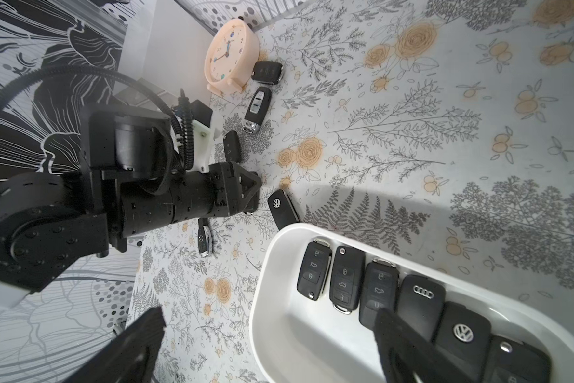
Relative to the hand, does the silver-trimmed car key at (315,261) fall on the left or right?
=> Right
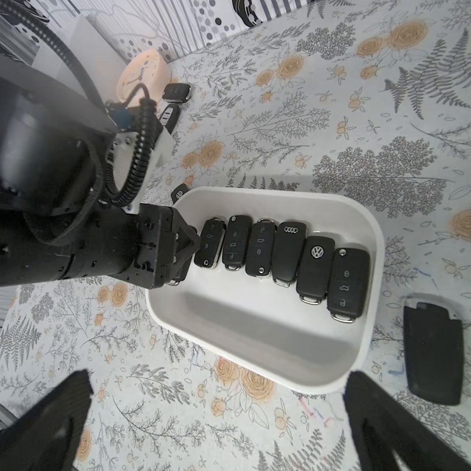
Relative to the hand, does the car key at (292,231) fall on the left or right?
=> Right
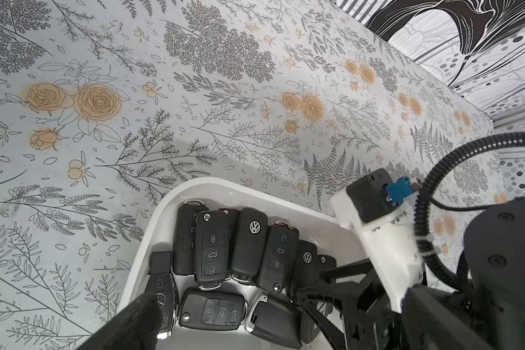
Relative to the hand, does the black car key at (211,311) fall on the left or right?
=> Left
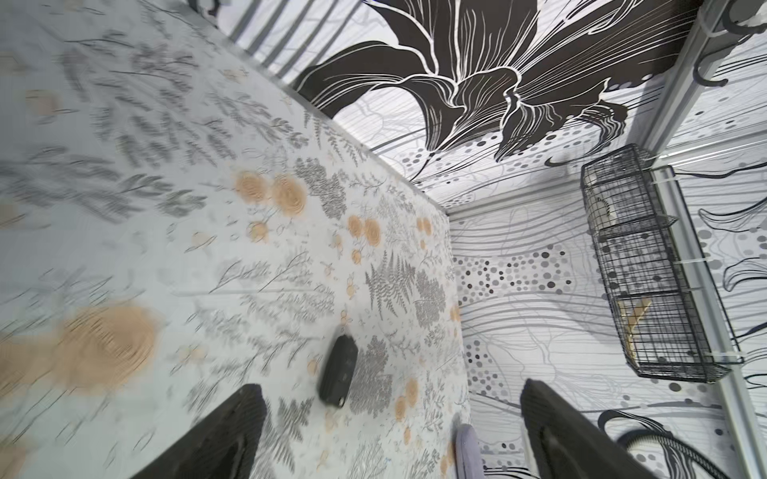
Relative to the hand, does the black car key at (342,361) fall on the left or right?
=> Left
